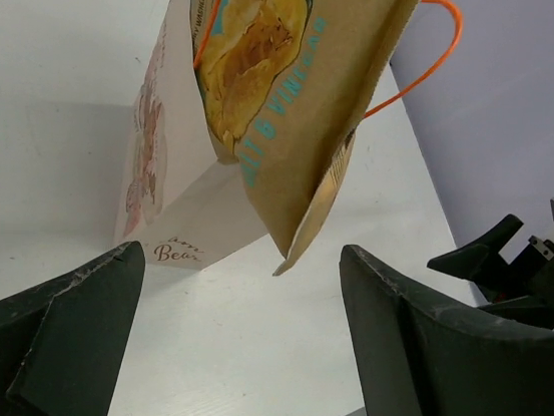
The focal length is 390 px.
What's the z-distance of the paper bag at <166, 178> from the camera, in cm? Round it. about 29 cm
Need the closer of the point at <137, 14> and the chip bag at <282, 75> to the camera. the chip bag at <282, 75>
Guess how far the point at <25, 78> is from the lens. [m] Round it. about 0.44 m
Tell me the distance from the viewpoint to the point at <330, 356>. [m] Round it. about 0.55 m
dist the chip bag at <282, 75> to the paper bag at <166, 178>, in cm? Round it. about 15 cm
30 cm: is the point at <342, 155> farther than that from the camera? no
